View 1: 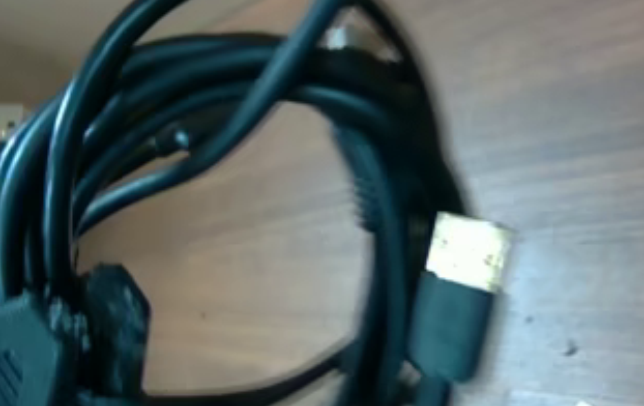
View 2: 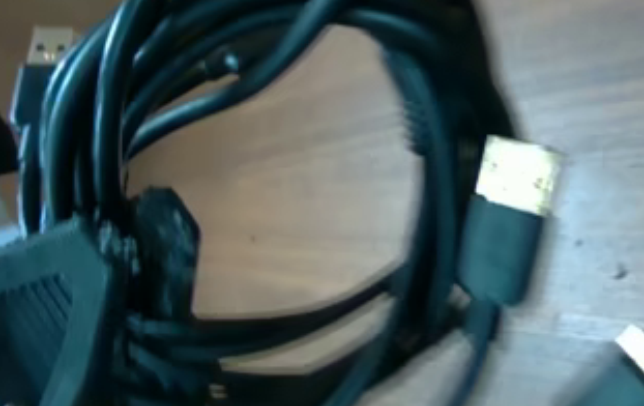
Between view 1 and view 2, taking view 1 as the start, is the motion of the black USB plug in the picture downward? No
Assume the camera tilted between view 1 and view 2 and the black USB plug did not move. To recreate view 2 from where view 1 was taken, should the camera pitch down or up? Down
